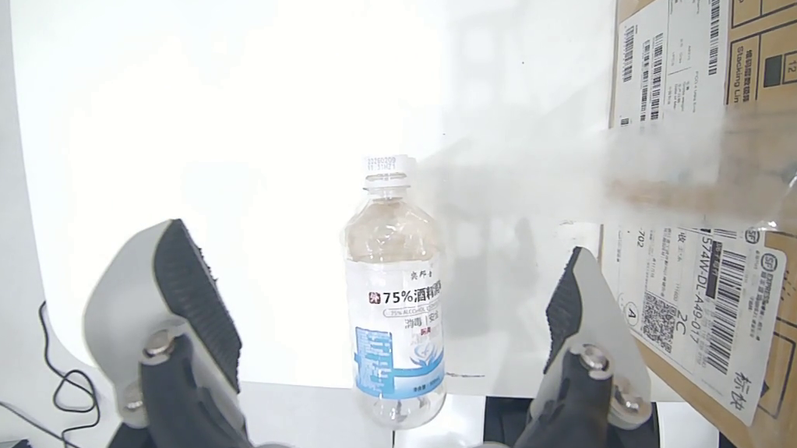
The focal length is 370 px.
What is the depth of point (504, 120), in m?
0.26
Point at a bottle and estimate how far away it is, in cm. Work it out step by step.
Pixel: (393, 241)
Edge pixels: (389, 156), (400, 429)
Size in the image = sqrt((400 - 389)^2 + (429 - 156)^2) = 273 px
Actual size ≈ 17.1 cm
Depth = focal length * actual size / size in the image = 370 * 17.1 / 273 = 23.2 cm
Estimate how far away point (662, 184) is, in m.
0.20
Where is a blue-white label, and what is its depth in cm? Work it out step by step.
Pixel: (396, 333)
Edge pixels: (393, 263), (398, 399)
Size in the image = sqrt((398 - 393)^2 + (399 - 263)^2) = 136 px
Actual size ≈ 8.4 cm
Depth = focal length * actual size / size in the image = 370 * 8.4 / 136 = 22.9 cm
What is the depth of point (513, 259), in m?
0.28
